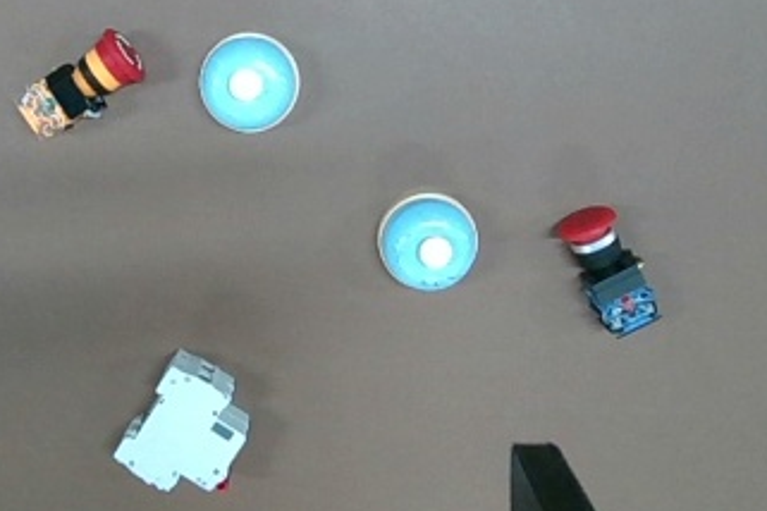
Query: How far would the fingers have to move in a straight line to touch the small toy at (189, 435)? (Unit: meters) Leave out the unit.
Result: 0.447
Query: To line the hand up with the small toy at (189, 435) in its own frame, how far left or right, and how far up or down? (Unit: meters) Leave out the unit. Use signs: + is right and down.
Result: (-0.055, 0.184)
